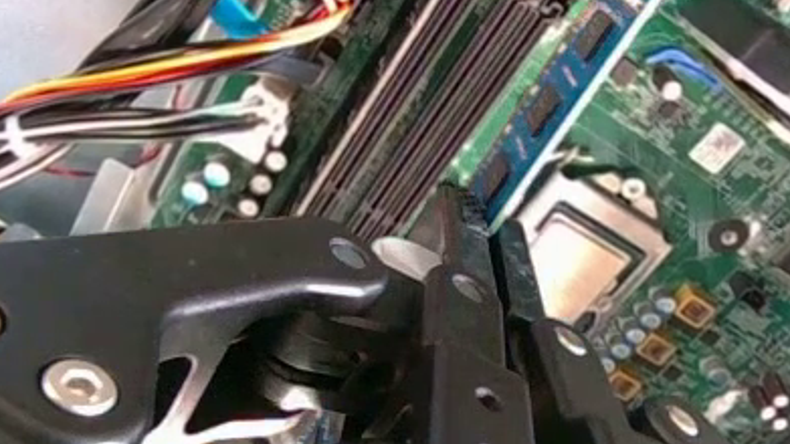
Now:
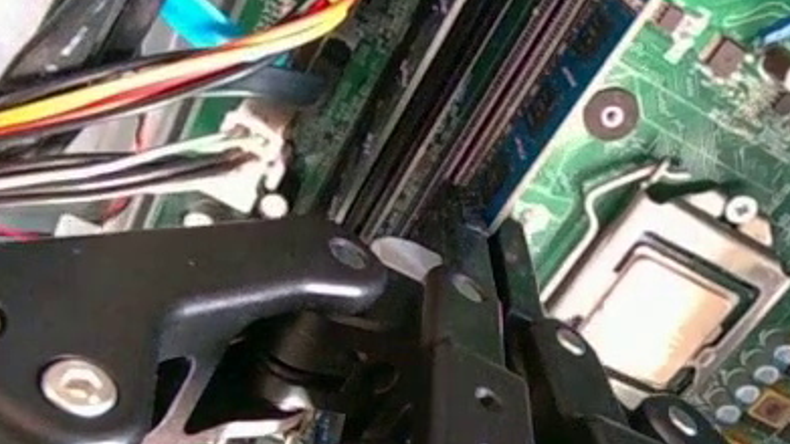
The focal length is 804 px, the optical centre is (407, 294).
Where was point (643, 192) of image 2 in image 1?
[558, 170]
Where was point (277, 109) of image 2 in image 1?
[285, 86]
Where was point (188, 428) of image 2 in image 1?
on the gripper
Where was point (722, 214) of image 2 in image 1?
[619, 192]
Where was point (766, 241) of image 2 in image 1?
[653, 215]
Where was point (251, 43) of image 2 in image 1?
[271, 38]
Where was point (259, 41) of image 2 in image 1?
[277, 37]
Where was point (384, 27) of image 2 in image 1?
[369, 30]
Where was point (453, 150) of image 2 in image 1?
[416, 127]
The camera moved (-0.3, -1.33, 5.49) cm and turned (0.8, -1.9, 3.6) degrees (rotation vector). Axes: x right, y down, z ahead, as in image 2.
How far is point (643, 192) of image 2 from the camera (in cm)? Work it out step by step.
In image 1: (558, 170)
Lens distortion: small
Without the rotation = (558, 170) rotated by (-0.8, 1.9, -3.6) degrees = (578, 171)
Shift in x = 578 - 643 = -65 px
Pixels from centre = 578 - 407 = 171 px
Depth = (focal length * move right - pixels from centre * move ahead) / shift = (804 * (-0.3) - 171 * 5.49) / (-65) = (-241.2 - 938.79) / (-65) = -1179.99 / (-65) = 18.2 cm
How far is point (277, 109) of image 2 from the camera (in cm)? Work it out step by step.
In image 1: (285, 86)
Lens distortion: small
Without the rotation = (285, 86) rotated by (-0.8, 1.9, -3.6) degrees = (300, 106)
Shift in x = 300 - 277 = 23 px
Pixels from centre = 300 - 407 = -107 px
Depth = (focal length * move right - pixels from centre * move ahead) / shift = (804 * (-0.3) - (-107) * 5.49) / 23 = (-241.2 - (-587.43)) / 23 = 346.23 / 23 = 15.1 cm
